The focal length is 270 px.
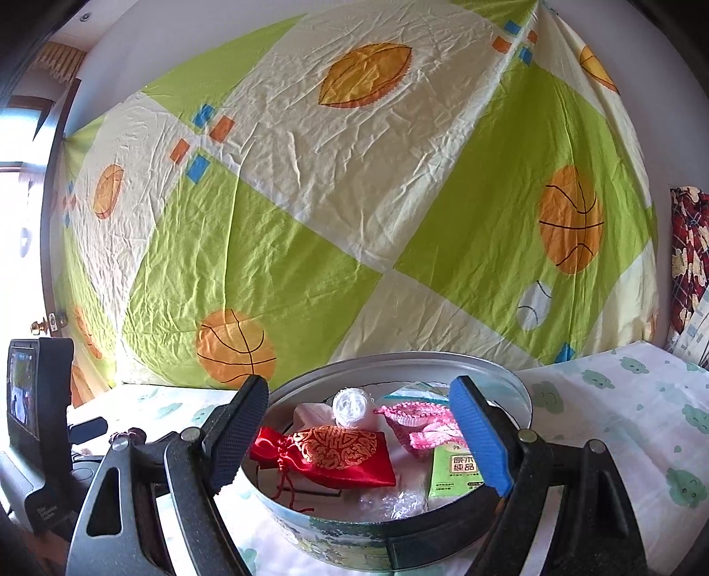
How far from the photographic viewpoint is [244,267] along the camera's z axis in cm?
35.1

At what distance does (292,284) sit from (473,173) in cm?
28.3

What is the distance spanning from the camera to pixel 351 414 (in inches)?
8.13

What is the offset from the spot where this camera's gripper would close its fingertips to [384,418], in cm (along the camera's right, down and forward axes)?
(2.1, 5.4, 7.6)

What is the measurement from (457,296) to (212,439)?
1.139 ft

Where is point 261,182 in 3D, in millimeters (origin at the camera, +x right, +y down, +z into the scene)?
(-130, -166, 326)

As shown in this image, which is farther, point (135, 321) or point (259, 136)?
point (135, 321)

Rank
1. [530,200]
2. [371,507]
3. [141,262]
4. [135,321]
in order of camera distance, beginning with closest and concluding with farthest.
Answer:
1. [371,507]
2. [530,200]
3. [141,262]
4. [135,321]

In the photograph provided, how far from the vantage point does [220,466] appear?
0.07 m

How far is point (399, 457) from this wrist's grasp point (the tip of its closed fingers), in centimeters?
11.9

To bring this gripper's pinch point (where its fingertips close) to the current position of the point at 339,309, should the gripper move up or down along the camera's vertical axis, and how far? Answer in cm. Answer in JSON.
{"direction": "up", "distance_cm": 3.0}

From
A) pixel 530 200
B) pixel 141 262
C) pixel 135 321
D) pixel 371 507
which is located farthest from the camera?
pixel 135 321

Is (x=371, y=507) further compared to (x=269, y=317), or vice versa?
(x=269, y=317)

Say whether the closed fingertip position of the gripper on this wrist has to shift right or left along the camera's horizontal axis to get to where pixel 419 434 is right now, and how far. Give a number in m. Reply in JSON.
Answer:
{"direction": "right", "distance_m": 0.046}

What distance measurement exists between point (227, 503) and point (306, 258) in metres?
0.30

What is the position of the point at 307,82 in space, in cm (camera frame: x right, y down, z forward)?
(-7.2, -32.1, 29.0)

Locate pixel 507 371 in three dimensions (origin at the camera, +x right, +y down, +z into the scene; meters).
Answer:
(0.153, 0.069, 0.243)

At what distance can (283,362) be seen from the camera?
40.0cm

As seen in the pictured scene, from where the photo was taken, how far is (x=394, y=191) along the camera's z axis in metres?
0.32

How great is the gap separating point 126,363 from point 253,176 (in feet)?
1.70

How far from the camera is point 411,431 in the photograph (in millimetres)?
194

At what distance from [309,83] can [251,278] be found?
0.30 m

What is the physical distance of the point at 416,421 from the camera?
0.19 metres

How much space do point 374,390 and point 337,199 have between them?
0.26 m

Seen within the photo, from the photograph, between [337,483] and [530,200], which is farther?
[530,200]

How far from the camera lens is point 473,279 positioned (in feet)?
1.15

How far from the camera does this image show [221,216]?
0.34 metres
